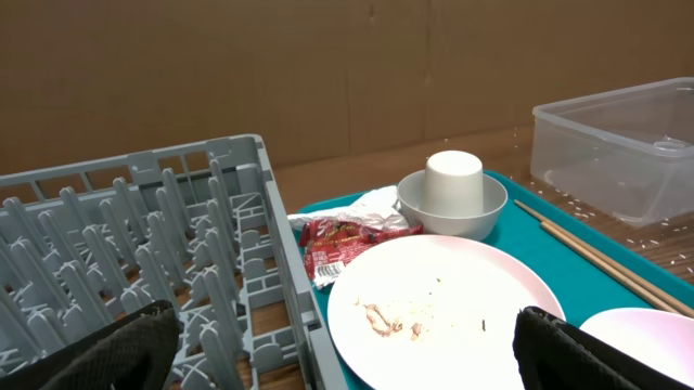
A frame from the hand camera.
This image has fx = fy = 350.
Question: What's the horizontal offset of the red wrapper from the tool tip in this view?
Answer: Left by 15 millimetres.

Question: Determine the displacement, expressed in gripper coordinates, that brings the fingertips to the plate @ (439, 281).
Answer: Right by 85 millimetres, down by 142 millimetres and forward by 187 millimetres.

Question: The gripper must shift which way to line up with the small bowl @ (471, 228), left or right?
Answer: Right.

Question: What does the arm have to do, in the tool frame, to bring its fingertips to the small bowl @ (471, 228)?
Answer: Right by 124 millimetres, down by 113 millimetres and forward by 233 millimetres.

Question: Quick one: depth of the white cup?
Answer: 361 millimetres.

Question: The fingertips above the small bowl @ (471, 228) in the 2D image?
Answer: No.

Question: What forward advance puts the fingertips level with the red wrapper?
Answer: 230 millimetres.

